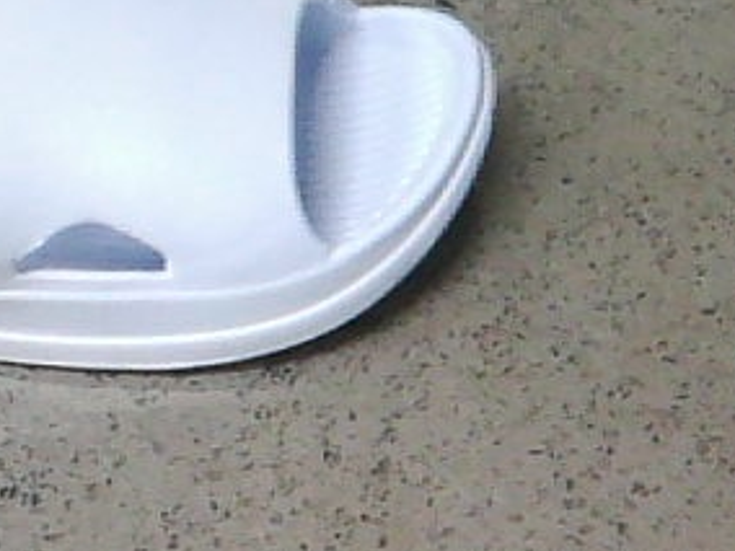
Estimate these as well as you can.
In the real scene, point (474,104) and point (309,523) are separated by 10.5 centimeters, point to point.
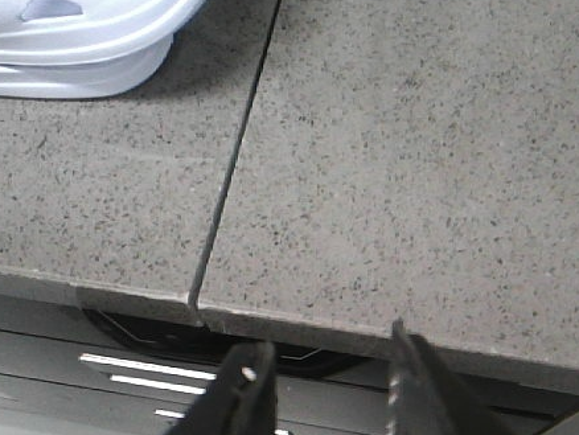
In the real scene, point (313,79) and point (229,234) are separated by 10.3 centimeters, point to point.
